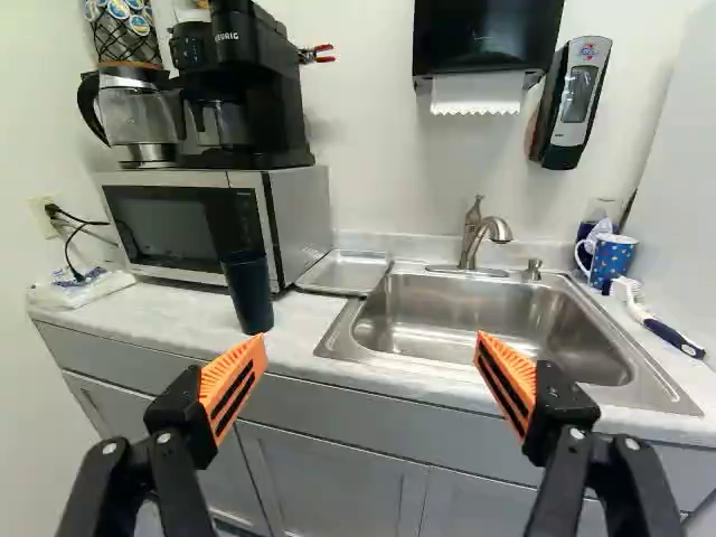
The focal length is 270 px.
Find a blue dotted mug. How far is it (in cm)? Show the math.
Pixel: (615, 251)
Endpoints: (597, 235), (621, 275)
Size in the image = √((621 - 597)² + (275 - 235)²) = 47 px
Real size ≈ 12.0 cm
Distance from the camera = focal length × real size / size in the image = 270 × 12.0 / 47 = 68.9 cm
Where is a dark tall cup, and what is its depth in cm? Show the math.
Pixel: (244, 269)
Endpoints: (231, 296), (268, 288)
Size in the image = √((268 - 231)² + (296 - 288)²) = 38 px
Real size ≈ 7.2 cm
Distance from the camera = focal length × real size / size in the image = 270 × 7.2 / 38 = 51.2 cm
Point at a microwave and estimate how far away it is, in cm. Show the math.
Pixel: (177, 218)
Endpoints: (212, 170), (215, 283)
Size in the image = √((215 - 212)² + (283 - 170)²) = 113 px
Real size ≈ 29.1 cm
Distance from the camera = focal length × real size / size in the image = 270 × 29.1 / 113 = 69.5 cm
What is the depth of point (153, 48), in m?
0.762
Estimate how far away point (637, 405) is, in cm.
39.5
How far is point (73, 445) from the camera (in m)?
0.825
